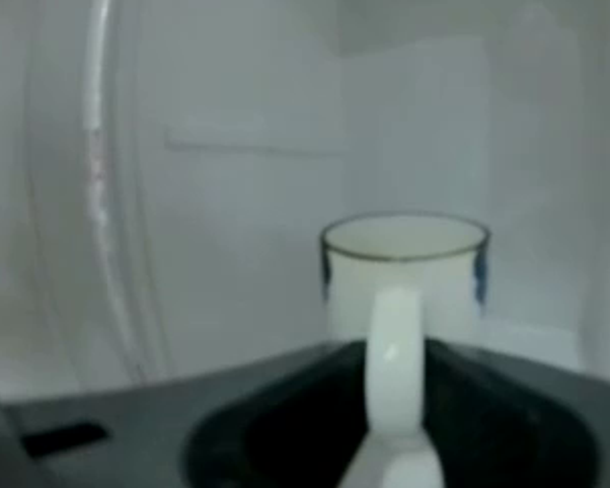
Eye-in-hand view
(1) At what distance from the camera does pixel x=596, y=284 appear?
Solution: The camera is 13.9 centimeters from pixel x=596, y=284.
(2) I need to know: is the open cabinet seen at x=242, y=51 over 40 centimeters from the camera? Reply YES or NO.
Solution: NO
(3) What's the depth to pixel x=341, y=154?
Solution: I'd estimate 24.3 centimeters.
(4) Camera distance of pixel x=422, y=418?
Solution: Depth: 9.4 centimeters.
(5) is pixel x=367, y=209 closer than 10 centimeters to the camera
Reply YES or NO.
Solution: NO
